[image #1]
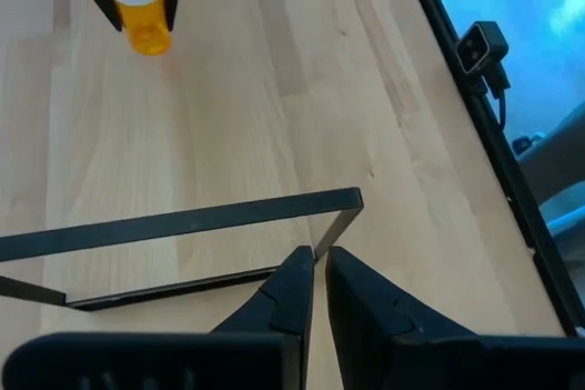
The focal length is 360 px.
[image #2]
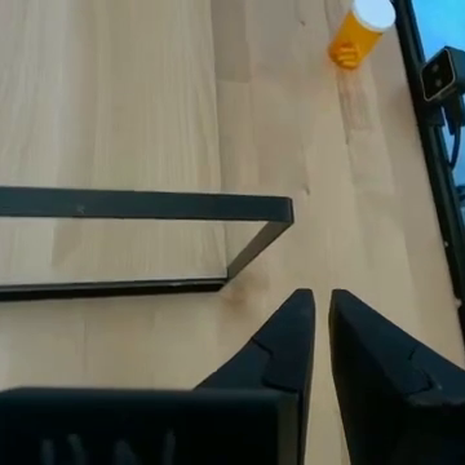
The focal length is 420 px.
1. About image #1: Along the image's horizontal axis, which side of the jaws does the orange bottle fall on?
left
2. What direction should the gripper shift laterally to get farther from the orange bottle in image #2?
left
